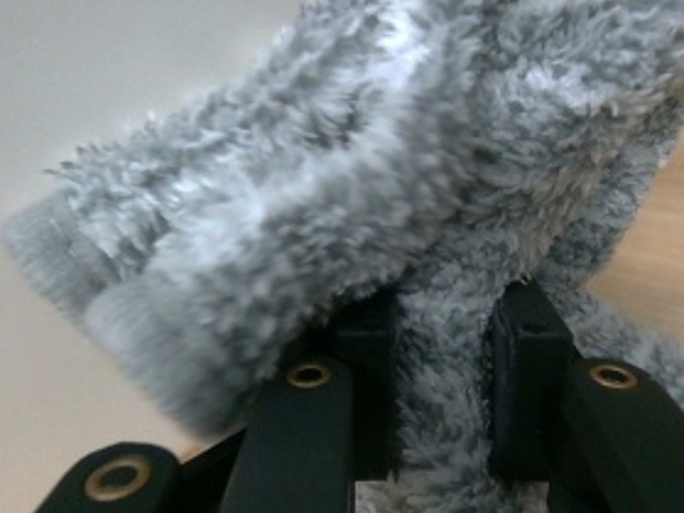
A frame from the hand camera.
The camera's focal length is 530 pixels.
Estimate the distance between the camera and pixel (266, 20). Answer in a sentence. From where the picture was taken, pixel (266, 20) is about 25.8 cm away.
What is the distance between the camera and pixel (589, 1)? Answer in a sentence. As far as I can tell, pixel (589, 1) is 7.2 cm from the camera.
How far is pixel (334, 281) from where the picture was taken? Answer in a sentence. As far as I can tell, pixel (334, 281) is 7.7 cm from the camera.
